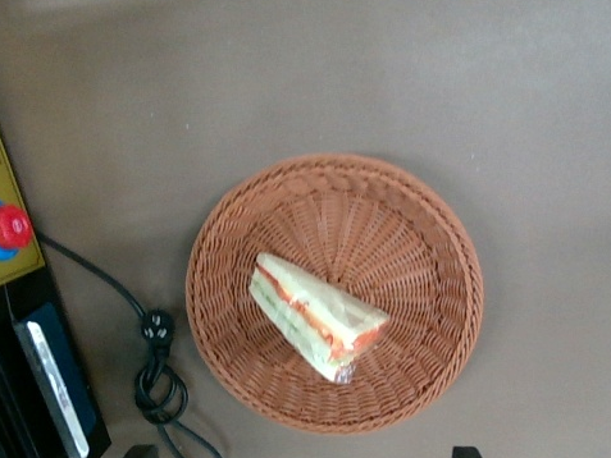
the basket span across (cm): 30
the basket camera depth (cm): 46
